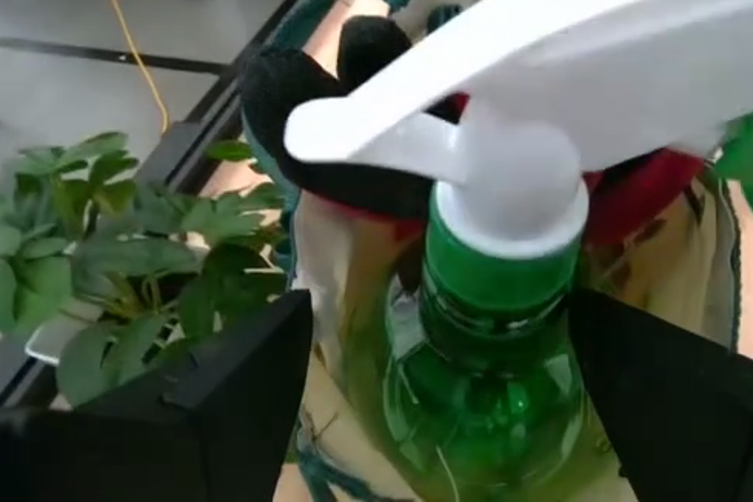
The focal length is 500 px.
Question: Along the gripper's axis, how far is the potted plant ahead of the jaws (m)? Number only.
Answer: 0.067

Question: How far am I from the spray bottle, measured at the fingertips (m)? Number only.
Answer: 0.069

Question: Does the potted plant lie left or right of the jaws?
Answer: left

